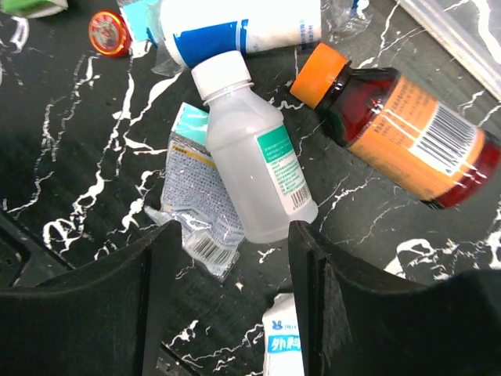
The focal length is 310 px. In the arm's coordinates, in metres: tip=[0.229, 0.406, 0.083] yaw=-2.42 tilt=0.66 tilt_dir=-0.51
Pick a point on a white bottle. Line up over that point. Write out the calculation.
White bottle: pixel (247, 142)
Where the gripper would land: (244, 212)
Gap right in the image ≈ 0.002 m
Gap up in the image ≈ 0.038 m
Image right, in the arm's axes = (cos(yaw), sin(yaw)) = (cos(-2.42), sin(-2.42)) = (-0.751, -0.661)
Image up, in the arm's axes = (-sin(yaw), cos(yaw)) = (0.661, -0.751)
Move = gap right * image right + gap up * image up = 0.002 * (-0.751, -0.661) + 0.038 * (0.661, -0.751) = (0.024, -0.030) m
Goal = tip + move = (0.229, 0.406) + (0.024, -0.030) = (0.253, 0.376) m
Length of the move = sqrt(0.024^2 + (-0.030)^2) = 0.038 m
Lined up already (within 0.02 m)? 0.038 >= 0.02, so no
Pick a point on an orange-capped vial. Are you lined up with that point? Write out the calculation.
Orange-capped vial: pixel (380, 115)
Where the gripper would land: (244, 212)
Gap right in the image ≈ 0.063 m
Gap up in the image ≈ 0.054 m
Image right, in the arm's axes = (cos(yaw), sin(yaw)) = (cos(-2.42), sin(-2.42)) = (-0.751, -0.661)
Image up, in the arm's axes = (-sin(yaw), cos(yaw)) = (0.661, -0.751)
Move = gap right * image right + gap up * image up = 0.063 * (-0.751, -0.661) + 0.054 * (0.661, -0.751) = (-0.012, -0.082) m
Goal = tip + move = (0.229, 0.406) + (-0.012, -0.082) = (0.217, 0.324) m
Length of the move = sqrt((-0.012)^2 + (-0.082)^2) = 0.083 m
Lined up (within 0.02 m)? 0.083 >= 0.02, so no
